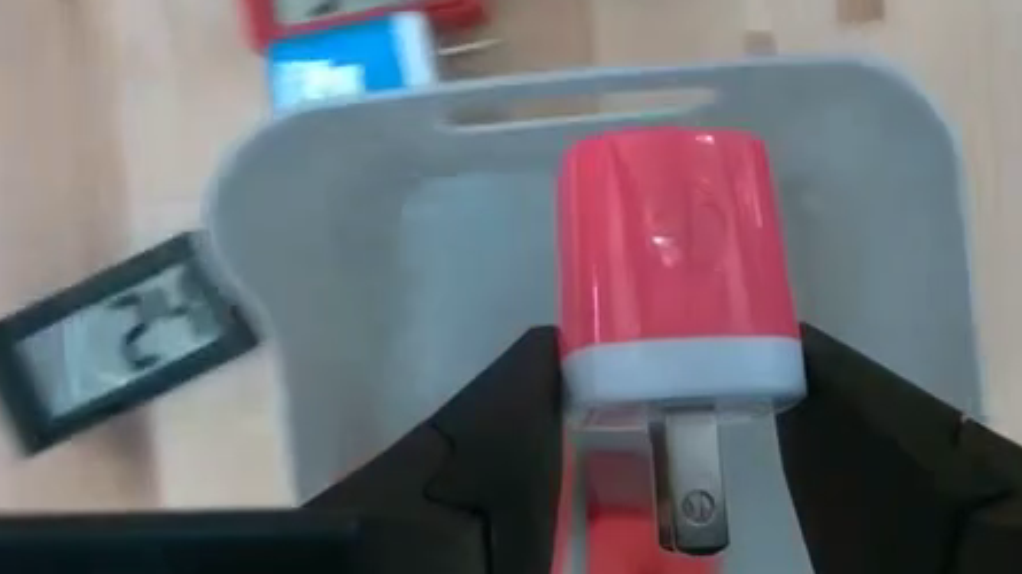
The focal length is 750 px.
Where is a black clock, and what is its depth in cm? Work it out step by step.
Position in the image: (111, 340)
Edge pixels: (84, 281), (142, 401)
Size in the image = √((142 - 84)² + (401 - 281)²) = 133 px
Actual size ≈ 3.5 cm
Distance = focal length × actual size / size in the image = 750 × 3.5 / 133 = 19.7 cm
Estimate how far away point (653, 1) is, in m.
0.218
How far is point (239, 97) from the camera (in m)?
0.207
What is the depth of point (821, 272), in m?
0.207
